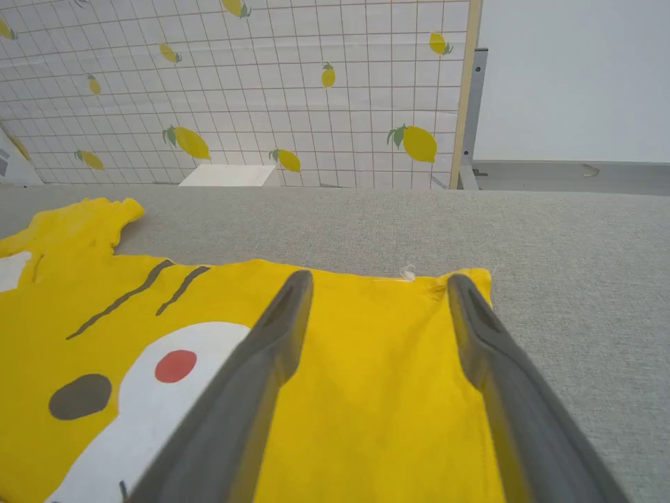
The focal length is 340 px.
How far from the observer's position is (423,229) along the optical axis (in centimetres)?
30.0

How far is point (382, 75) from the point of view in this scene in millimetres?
734

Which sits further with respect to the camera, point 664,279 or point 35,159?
point 35,159

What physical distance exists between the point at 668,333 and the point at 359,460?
0.662 ft

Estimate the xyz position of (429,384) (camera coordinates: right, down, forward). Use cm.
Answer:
(5.1, 7.2, 18.2)

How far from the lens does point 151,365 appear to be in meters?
0.215

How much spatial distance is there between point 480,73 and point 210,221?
799mm

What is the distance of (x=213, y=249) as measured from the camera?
30.6 cm

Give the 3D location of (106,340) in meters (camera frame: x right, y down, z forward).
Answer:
(-0.147, 0.058, 0.234)

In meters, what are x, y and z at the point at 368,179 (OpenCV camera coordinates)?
(0.091, -0.187, 0.903)

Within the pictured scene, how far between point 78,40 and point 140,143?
258 mm

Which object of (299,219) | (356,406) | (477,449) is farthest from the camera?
(299,219)

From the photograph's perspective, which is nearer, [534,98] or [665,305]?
[665,305]

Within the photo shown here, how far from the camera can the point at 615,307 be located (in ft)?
0.686

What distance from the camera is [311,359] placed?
20.5 centimetres

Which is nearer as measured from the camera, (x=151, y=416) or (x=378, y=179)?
(x=151, y=416)

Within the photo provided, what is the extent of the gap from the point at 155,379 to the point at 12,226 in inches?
12.30

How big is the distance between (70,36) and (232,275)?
0.921 m

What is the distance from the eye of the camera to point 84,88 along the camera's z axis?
2.955 ft

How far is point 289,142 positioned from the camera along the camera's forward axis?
88.5 centimetres

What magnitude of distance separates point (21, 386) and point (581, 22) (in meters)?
1.095

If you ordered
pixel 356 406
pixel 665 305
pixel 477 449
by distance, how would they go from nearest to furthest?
pixel 477 449 → pixel 356 406 → pixel 665 305

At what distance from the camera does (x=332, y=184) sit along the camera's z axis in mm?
938
